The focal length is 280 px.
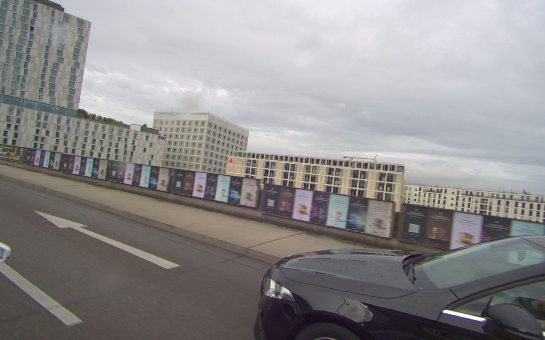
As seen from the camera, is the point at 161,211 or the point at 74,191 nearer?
the point at 161,211

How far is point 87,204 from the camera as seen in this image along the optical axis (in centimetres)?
843

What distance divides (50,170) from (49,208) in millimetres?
10005

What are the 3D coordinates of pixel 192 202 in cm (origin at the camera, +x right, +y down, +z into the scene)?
(-293, 87, 1007)

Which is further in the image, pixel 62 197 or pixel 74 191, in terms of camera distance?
pixel 74 191

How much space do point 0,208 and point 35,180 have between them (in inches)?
226

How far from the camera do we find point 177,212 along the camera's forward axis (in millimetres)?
8267

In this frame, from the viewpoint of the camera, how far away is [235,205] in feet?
30.4

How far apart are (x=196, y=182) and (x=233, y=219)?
8.10ft

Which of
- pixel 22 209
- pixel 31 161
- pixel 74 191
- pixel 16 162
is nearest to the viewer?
pixel 22 209

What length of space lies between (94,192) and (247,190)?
5927 millimetres

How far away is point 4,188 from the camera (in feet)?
30.3

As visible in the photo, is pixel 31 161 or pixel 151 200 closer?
pixel 151 200

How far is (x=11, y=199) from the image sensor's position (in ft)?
25.2

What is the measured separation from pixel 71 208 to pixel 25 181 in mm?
5424

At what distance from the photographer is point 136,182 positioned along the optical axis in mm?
11461

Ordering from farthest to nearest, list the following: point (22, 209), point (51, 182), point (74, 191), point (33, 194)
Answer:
point (51, 182), point (74, 191), point (33, 194), point (22, 209)

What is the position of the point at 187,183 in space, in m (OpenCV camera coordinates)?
(-3.15, 0.21, 10.19)

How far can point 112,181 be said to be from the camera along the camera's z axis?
12275 mm

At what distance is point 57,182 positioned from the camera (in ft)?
39.1

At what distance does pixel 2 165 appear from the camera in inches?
646

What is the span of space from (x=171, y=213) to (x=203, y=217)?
91cm

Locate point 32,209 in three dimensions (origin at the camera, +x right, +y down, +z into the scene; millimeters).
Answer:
(-5884, 748, 6821)
